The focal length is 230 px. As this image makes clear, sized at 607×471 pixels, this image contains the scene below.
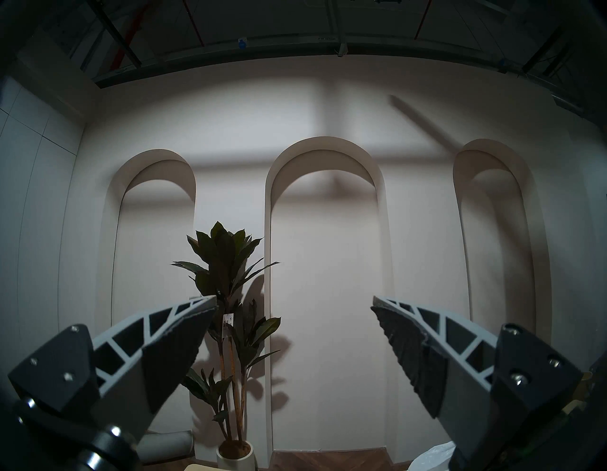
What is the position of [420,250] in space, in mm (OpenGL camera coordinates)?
(771, -105, -1413)

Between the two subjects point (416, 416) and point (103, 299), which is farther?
point (103, 299)

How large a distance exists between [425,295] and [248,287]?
3.591ft

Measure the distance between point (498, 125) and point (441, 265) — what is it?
1.300 metres

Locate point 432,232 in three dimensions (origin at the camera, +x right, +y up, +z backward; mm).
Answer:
(860, 12, -1431)

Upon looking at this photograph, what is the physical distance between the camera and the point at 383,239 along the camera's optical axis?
5.093 feet

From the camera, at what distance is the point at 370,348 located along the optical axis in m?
1.494

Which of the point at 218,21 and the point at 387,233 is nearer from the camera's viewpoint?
the point at 387,233

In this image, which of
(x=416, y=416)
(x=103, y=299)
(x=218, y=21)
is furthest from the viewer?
(x=218, y=21)

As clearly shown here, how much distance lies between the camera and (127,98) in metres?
1.771

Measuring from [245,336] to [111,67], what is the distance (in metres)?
3.684

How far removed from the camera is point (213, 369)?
4.069 feet

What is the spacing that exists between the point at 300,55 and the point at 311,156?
0.871 metres

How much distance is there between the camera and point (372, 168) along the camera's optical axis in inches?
63.32

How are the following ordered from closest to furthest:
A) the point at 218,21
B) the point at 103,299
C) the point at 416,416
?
the point at 416,416 < the point at 103,299 < the point at 218,21

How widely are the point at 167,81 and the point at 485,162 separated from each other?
9.181 feet

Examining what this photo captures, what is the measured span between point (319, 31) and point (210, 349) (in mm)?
4227

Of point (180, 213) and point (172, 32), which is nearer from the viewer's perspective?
point (180, 213)

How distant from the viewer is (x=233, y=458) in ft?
3.492

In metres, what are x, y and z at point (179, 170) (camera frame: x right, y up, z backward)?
(-0.970, 0.515, -1.787)

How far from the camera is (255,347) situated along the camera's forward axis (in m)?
1.288

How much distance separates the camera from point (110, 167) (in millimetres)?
1632

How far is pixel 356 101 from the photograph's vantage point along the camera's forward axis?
1637 mm
